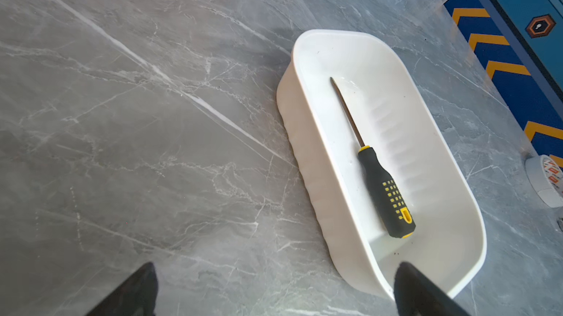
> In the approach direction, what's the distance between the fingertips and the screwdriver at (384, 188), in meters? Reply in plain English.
Measured along the approach axis, the fingertips are short of the screwdriver at (384, 188) by 0.155 meters.
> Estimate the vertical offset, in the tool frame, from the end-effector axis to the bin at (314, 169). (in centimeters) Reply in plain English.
In the gripper's own frame, the vertical correction needed to align with the bin at (314, 169) is 3.6 centimeters down.
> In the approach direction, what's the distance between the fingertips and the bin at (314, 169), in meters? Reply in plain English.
Measured along the approach axis, the fingertips are short of the bin at (314, 169) by 0.125 meters.
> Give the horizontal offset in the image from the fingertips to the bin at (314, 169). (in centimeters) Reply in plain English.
Seen from the wrist camera, the bin at (314, 169) is offset from the fingertips by 3.2 centimeters to the right.
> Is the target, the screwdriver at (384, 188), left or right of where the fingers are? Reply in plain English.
With the gripper as reference, the screwdriver at (384, 188) sits to the right.
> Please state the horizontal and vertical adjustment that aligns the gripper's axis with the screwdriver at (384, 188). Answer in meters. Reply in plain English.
In the gripper's own frame, pointing the fingers straight at the screwdriver at (384, 188) calls for a shift of 0.115 meters to the right and 0.079 meters down.
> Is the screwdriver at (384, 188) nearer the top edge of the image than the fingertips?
Yes.
